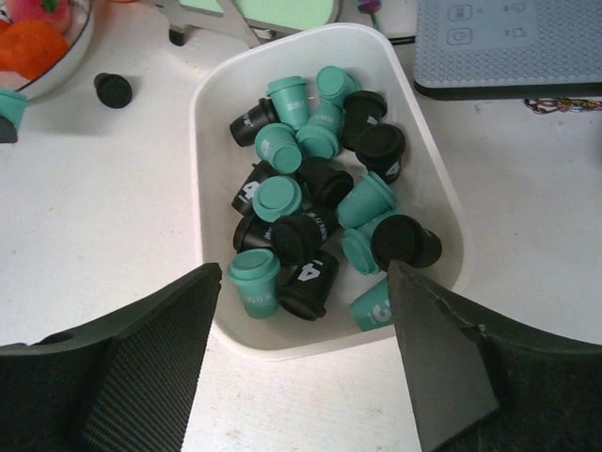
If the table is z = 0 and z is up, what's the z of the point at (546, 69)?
approximately 4.8cm
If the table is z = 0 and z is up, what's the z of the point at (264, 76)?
approximately 4.2cm
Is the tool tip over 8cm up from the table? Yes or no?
yes
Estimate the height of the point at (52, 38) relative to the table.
approximately 4.0cm
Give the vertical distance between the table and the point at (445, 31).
approximately 4.7cm
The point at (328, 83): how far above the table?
approximately 4.5cm
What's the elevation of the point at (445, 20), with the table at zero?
approximately 4.8cm
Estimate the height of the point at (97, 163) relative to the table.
approximately 0.0cm
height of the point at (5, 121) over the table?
approximately 8.8cm
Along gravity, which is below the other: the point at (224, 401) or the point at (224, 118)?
the point at (224, 401)
